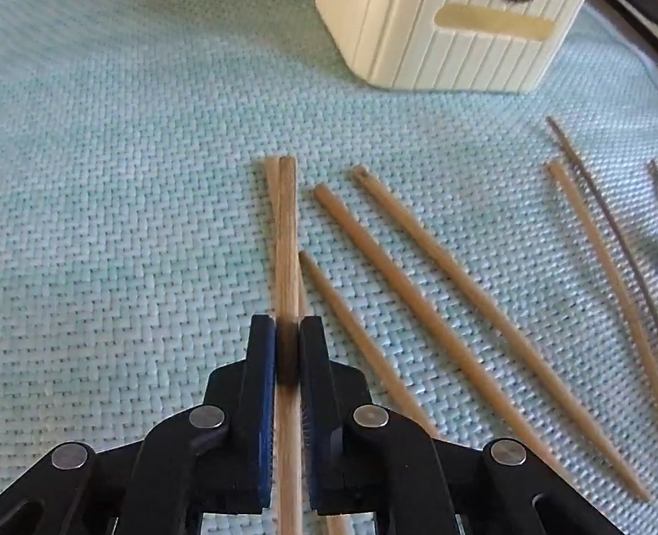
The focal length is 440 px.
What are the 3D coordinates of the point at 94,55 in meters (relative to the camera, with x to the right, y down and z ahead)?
(-0.145, -0.131, 0.226)

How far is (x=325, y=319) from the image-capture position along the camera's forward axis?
178 millimetres

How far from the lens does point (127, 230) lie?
179 millimetres

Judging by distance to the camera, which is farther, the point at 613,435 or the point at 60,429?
the point at 613,435

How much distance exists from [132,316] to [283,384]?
0.089m

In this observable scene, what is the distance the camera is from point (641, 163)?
0.931ft

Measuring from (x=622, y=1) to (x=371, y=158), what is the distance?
56.5cm

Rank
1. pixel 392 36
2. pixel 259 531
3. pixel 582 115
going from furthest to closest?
pixel 582 115 → pixel 392 36 → pixel 259 531

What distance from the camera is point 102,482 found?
0.058 metres

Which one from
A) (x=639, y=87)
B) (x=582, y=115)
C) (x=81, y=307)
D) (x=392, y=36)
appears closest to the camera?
(x=81, y=307)

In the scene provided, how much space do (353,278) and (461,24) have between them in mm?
159

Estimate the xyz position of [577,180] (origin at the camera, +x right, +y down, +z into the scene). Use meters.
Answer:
(0.161, -0.051, 0.250)

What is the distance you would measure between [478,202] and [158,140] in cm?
16.9

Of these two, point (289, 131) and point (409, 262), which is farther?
point (289, 131)

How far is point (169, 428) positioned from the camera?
0.065 metres

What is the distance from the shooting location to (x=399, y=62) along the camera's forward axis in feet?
0.774

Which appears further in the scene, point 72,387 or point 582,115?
point 582,115

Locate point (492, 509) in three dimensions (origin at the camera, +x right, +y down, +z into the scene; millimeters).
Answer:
(26, 38, 58)

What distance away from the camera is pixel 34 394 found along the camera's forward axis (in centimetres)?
13.9

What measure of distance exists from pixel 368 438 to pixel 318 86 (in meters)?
0.223

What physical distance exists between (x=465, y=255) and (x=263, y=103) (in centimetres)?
13.4

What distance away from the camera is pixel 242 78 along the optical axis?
238mm

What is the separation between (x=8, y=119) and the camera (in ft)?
0.638
